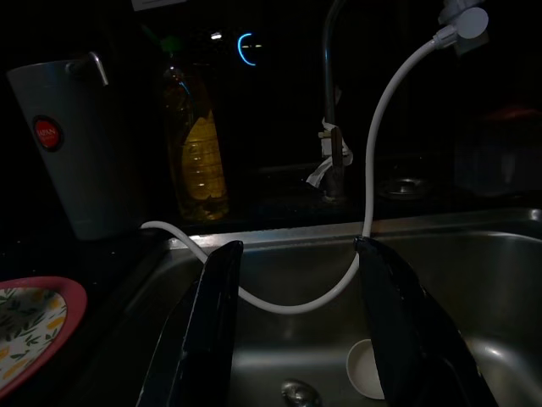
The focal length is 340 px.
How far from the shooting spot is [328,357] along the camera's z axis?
1.603 ft

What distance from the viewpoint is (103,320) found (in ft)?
1.063

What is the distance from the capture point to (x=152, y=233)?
492 mm

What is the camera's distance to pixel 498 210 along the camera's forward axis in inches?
17.45

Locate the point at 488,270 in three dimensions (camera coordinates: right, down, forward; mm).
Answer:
(279, 91, 430)

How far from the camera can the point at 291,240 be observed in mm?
473

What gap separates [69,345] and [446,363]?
0.286 metres

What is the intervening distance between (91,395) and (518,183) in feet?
1.779

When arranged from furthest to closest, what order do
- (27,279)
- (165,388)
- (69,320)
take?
(27,279), (69,320), (165,388)

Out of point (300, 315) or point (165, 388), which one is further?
point (300, 315)

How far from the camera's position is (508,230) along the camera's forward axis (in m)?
0.418

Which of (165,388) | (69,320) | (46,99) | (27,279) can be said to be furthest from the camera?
(46,99)

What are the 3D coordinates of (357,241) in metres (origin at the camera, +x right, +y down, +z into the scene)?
(0.027, 0.013, 0.106)

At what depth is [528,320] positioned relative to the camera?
16.24 inches

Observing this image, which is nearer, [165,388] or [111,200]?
[165,388]

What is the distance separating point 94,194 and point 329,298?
0.346 m

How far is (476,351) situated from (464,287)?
9.0 cm

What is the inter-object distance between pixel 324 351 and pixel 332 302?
8.1cm

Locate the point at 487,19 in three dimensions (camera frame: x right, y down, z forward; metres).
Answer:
(0.208, -0.171, 0.323)

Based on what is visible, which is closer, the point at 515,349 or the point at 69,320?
the point at 69,320

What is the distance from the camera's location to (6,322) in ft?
1.011

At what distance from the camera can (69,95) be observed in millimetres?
423

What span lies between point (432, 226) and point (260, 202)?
0.256 metres
